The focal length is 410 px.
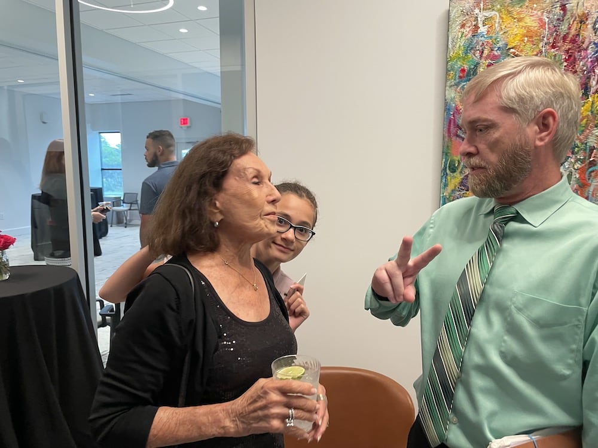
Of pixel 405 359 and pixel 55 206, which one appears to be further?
pixel 55 206

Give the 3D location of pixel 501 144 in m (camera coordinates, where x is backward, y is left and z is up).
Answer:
(-1.11, -0.55, 0.22)

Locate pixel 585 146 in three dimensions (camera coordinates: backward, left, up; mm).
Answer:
(-1804, -1257, 343)

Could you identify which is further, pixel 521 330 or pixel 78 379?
pixel 78 379

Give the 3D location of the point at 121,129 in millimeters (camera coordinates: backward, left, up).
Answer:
(-3195, 1384, 737)

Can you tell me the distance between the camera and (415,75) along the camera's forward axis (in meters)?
2.07

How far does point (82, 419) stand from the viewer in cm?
207

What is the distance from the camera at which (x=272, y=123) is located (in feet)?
7.66

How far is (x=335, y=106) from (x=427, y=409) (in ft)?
5.13

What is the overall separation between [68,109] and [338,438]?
2596mm

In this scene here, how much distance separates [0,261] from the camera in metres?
2.18

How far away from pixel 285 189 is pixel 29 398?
1.53 metres

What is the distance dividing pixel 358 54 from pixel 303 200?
1002 mm

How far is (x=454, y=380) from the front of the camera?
3.66ft

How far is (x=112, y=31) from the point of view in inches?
123

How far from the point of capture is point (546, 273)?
40.0 inches

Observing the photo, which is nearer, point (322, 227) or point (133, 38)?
point (322, 227)

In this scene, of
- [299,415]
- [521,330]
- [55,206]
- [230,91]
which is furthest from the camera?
[55,206]

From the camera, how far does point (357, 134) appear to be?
86.2 inches

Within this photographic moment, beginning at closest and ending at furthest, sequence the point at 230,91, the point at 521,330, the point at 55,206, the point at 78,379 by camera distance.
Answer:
1. the point at 521,330
2. the point at 78,379
3. the point at 230,91
4. the point at 55,206

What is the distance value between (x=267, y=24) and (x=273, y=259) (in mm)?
1433

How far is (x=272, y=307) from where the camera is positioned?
1152 mm

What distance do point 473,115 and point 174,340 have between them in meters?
0.98
